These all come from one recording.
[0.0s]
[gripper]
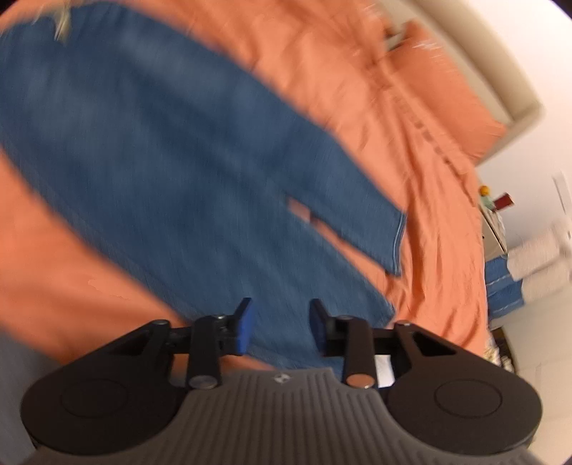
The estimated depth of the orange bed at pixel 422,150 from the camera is 65cm.
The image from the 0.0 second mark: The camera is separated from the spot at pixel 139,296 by 21cm.
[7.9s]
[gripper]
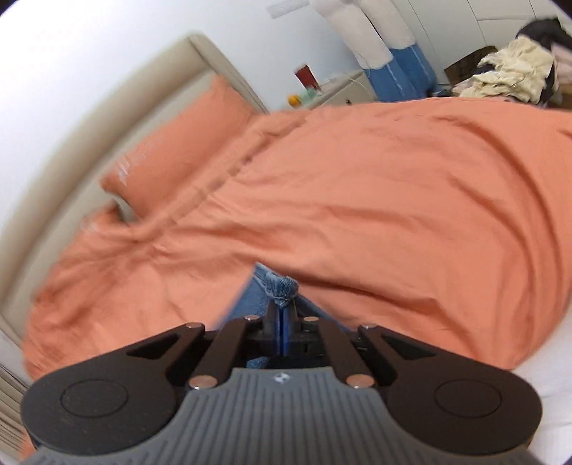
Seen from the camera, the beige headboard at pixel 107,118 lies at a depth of 89cm.
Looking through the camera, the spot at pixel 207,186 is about 74cm away.
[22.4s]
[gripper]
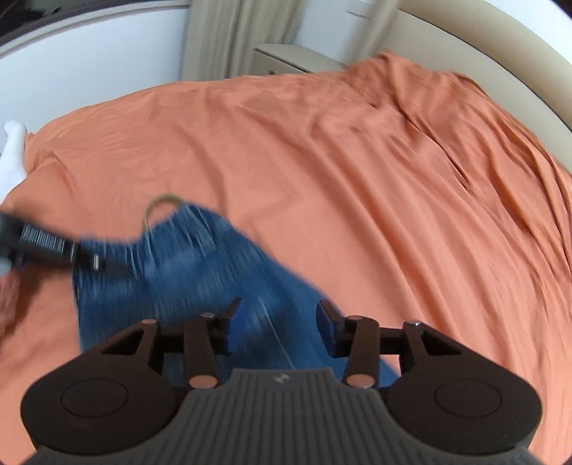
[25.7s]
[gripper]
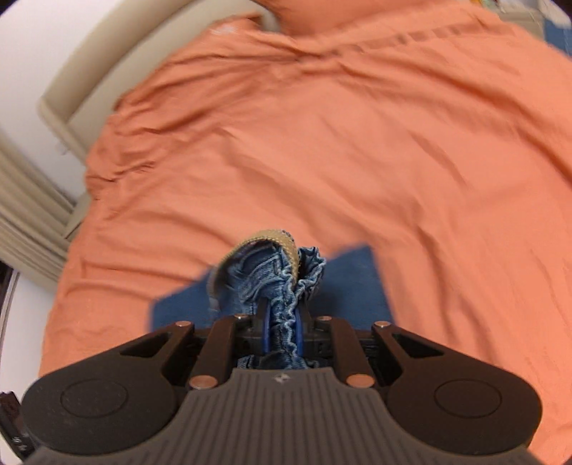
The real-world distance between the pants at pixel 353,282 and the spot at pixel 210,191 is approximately 32cm.
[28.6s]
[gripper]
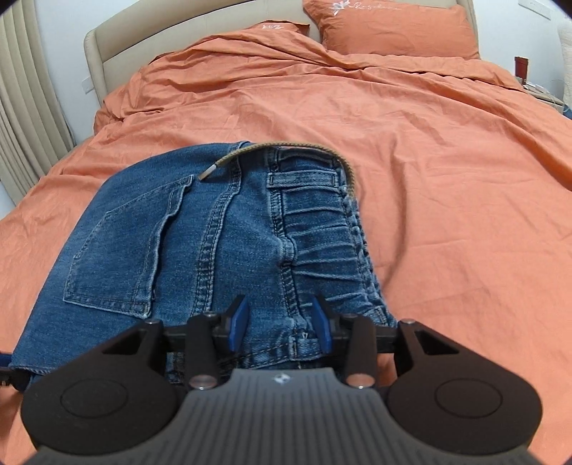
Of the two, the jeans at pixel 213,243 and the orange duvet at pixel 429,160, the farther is the orange duvet.
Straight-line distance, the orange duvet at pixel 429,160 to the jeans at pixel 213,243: 22cm.
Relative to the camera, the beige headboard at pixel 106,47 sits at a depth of 85cm.
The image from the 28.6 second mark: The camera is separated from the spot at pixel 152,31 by 83cm.
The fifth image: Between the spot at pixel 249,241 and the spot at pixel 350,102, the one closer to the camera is the spot at pixel 249,241.
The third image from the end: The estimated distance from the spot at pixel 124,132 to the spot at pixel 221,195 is 20cm.
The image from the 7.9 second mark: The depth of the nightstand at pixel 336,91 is 108cm.
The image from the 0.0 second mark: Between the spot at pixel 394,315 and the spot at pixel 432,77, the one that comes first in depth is the spot at pixel 394,315.
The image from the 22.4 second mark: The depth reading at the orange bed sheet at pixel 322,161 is 34cm.
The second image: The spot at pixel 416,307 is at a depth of 19cm.
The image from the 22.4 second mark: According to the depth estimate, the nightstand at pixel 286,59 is 95cm from the camera.
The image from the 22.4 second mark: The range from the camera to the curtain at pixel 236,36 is 88cm.
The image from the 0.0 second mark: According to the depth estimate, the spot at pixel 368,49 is 72cm from the camera.
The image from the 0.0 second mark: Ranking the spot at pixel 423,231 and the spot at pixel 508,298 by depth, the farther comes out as the spot at pixel 508,298.
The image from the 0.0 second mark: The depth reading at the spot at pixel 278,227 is 31cm.
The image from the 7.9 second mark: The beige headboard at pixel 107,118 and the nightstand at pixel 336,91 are 105cm apart.
